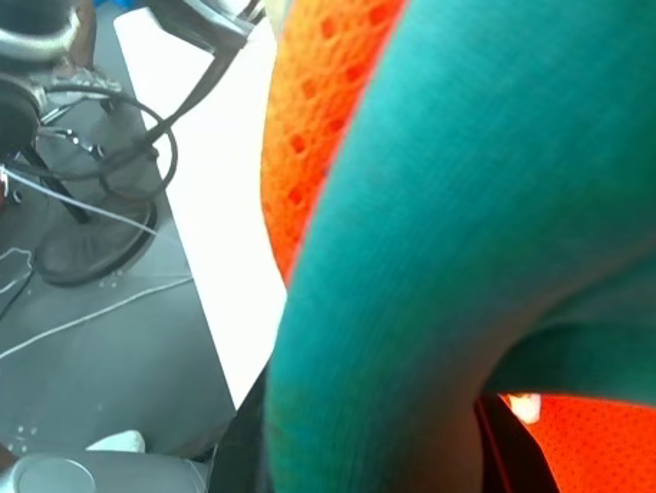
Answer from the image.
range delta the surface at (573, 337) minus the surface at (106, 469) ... -13 inches.
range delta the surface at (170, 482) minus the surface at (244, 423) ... 13 inches.
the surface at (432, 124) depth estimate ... 2 inches.
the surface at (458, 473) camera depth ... 2 inches.
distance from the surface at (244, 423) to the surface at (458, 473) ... 1 inch.
